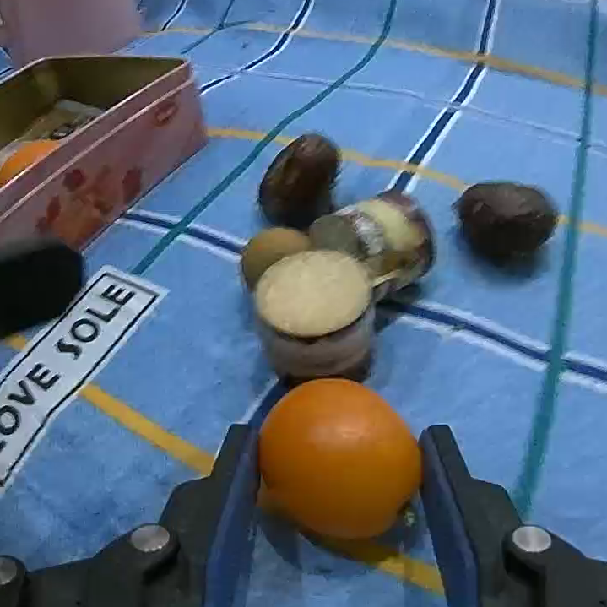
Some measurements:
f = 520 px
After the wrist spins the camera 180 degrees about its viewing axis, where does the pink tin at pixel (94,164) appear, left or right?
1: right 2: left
1
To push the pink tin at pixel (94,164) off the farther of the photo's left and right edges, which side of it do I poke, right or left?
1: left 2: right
1
